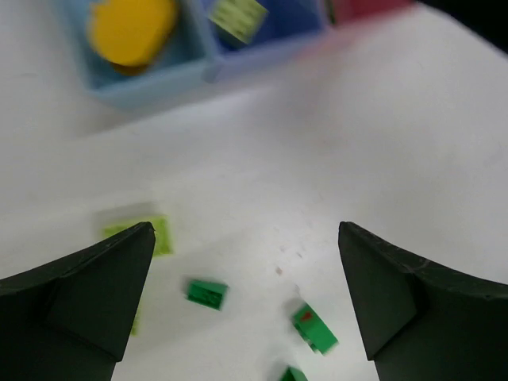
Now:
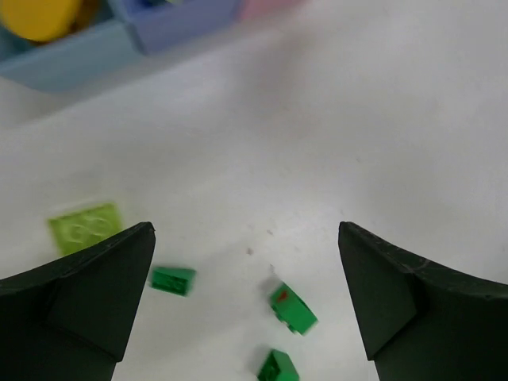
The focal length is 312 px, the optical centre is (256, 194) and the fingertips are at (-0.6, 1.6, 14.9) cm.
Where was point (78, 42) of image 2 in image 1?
[166, 76]
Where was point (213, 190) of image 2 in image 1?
[252, 210]
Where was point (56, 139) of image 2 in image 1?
[120, 151]
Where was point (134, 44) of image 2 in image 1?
[207, 75]
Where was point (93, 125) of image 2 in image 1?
[154, 141]
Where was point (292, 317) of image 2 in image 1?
[315, 337]
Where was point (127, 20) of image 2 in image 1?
[216, 61]
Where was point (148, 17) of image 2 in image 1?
[234, 59]
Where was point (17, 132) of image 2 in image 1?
[86, 142]
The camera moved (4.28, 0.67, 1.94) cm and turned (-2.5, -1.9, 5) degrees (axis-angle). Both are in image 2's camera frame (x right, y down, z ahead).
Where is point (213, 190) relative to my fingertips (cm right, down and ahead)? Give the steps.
Same point in image 1: (252, 210)
Lens distortion: small
Corrected for the turn = (252, 210) rotated by (2.5, 1.9, -5) degrees = (263, 196)
Shift in x = 263 - 213 = 50 px
Pixels from centre = 263 - 256 = 7 px
Depth = (focal length × move right - pixels from centre × move ahead) / shift = (312 × 4.28 - 7 × 1.94) / 50 = (1335.36 - 13.58) / 50 = 1321.78 / 50 = 26.4 cm
Right of the camera = (x - centre x) × depth / focal length = (213 - 256) × 26.4 / 312 = -3.6 cm
Down from the camera = (y - centre y) × depth / focal length = (190 - 194) × 26.4 / 312 = -0.3 cm
Offset = (right, down, depth) - fingertips = (-3.6, -0.3, 26.4) - (-0.6, 1.6, 14.9) = (-3.0, -1.9, 11.5) cm
Between the fingers? no
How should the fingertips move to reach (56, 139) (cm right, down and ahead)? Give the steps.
Same point in image 1: (120, 151)
Lens distortion: small
Corrected for the turn = (120, 151) rotated by (2.5, 1.9, -5) degrees = (128, 149)
Shift in x = 128 - 56 = 72 px
Pixels from centre = 128 - 256 = -128 px
Depth = (focal length × move right - pixels from centre × move ahead) / shift = (312 × 4.28 - (-128) × 1.94) / 72 = (1335.36 - (-248.32)) / 72 = 1583.68 / 72 = 22.0 cm
Right of the camera ≈ -14.2 cm
Down from the camera ≈ -4.0 cm
Offset = (right, down, depth) - fingertips = (-14.2, -4.0, 22.0) - (-0.6, 1.6, 14.9) = (-13.6, -5.6, 7.1) cm
Between the fingers? no
